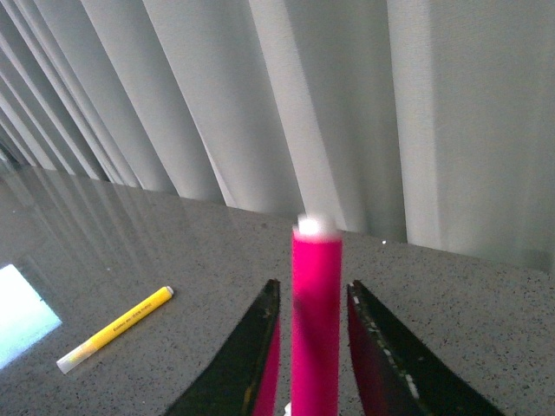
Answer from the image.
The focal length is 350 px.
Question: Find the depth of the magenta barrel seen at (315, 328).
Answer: 95mm

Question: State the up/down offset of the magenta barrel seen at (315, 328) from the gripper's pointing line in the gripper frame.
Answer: down: 6mm

